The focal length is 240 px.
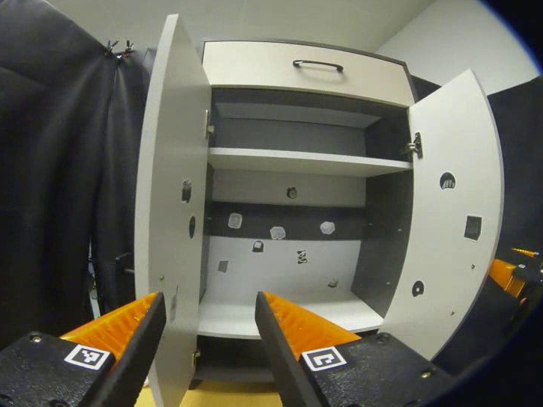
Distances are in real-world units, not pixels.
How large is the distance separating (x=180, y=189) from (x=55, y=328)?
29.18 inches

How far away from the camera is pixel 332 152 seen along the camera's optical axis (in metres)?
0.71

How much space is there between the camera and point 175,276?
25.8 cm

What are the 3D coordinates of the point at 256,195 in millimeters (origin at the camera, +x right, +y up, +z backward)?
(-44, 26, -710)

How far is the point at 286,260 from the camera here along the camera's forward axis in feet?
2.40

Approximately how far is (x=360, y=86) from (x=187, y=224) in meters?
0.47

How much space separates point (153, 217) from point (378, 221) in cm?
62.2

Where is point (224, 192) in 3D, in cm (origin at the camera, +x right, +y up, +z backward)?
(-13.9, 3.6, -70.0)

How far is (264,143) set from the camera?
0.69 meters

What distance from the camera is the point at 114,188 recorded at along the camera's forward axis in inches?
27.44

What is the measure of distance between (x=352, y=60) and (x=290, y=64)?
160 millimetres

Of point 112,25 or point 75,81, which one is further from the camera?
point 112,25

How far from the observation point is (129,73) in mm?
646

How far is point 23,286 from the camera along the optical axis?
0.32 meters

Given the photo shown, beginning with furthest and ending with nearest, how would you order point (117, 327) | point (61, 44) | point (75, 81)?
point (75, 81) → point (61, 44) → point (117, 327)

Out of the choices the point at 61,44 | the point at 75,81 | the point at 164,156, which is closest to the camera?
the point at 164,156

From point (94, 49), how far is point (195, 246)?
31.95 inches

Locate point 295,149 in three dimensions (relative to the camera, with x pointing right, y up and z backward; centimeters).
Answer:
(7.7, 18.2, -70.5)

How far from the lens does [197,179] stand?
1.142ft

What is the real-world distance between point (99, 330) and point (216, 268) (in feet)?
2.17

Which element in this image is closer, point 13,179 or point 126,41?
point 13,179

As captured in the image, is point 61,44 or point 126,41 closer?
point 61,44

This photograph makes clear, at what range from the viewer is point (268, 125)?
68.4 cm
